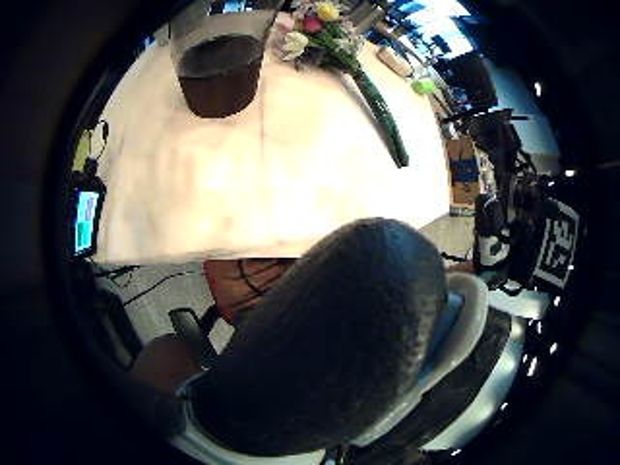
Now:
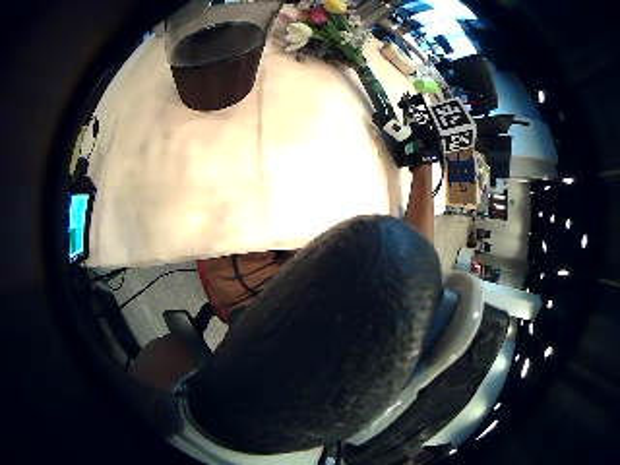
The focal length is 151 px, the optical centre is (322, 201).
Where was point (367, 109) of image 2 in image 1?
[365, 113]
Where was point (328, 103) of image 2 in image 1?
[327, 109]
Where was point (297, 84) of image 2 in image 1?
[296, 91]
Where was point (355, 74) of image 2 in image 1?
[351, 79]
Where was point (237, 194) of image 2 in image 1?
[242, 196]
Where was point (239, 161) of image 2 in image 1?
[243, 165]
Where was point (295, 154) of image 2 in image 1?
[296, 157]
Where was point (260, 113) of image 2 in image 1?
[262, 119]
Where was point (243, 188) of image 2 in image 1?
[247, 190]
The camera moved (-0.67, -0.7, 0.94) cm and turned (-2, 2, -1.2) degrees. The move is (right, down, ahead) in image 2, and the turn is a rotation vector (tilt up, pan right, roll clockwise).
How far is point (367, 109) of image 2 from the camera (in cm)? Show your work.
Same point in image 1: (365, 113)
Lens distortion: too large to triangulate
Estimated depth ≈ 28.2 cm
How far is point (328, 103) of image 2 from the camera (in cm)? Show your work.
Same point in image 1: (327, 109)
Lens distortion: too large to triangulate
Estimated depth ≈ 23.2 cm
